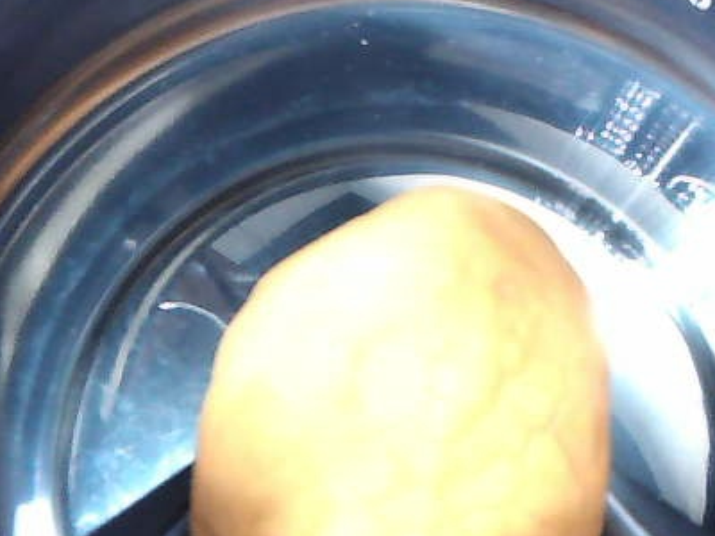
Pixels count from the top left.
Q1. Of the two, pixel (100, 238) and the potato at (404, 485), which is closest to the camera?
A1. the potato at (404, 485)

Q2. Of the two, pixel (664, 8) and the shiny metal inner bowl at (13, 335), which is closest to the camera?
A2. pixel (664, 8)

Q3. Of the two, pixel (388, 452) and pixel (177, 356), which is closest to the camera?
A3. pixel (388, 452)

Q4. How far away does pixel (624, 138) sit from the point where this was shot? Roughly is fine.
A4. roughly 150 mm

